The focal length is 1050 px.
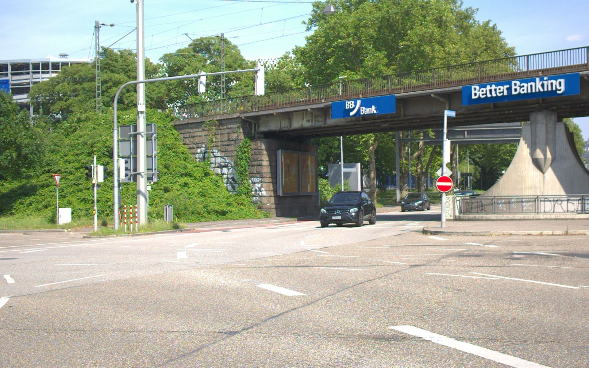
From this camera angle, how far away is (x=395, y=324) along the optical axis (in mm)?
9861

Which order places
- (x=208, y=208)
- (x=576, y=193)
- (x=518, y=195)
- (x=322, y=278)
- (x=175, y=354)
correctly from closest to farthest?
(x=175, y=354)
(x=322, y=278)
(x=518, y=195)
(x=576, y=193)
(x=208, y=208)

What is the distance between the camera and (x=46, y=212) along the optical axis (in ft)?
200

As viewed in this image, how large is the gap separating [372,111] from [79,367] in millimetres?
47116

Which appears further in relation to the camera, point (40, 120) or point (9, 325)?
point (40, 120)

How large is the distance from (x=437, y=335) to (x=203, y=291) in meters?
4.68

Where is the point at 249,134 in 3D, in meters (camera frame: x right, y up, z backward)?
(-2.62, 2.78, -64.00)

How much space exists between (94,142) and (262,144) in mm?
12479

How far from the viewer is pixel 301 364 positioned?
7991 millimetres

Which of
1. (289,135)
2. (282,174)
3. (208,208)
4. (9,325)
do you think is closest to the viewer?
(9,325)

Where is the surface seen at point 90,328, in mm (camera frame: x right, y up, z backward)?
(-1931, -1402, -10019)

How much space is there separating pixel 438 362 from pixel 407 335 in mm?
1260

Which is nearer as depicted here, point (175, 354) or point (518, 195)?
point (175, 354)

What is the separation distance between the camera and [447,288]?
12.9m

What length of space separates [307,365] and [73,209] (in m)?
51.1

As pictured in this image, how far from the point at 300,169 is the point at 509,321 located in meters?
56.1

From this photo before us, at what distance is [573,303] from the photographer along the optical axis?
445 inches

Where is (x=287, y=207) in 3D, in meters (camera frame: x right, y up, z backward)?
(-0.29, -1.65, -64.54)

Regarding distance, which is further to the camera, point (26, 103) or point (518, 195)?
point (26, 103)

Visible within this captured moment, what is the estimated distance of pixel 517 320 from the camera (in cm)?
1012

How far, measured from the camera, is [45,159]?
63484 mm

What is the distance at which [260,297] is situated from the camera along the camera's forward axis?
12.3 metres

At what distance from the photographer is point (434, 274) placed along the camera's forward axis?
1552cm
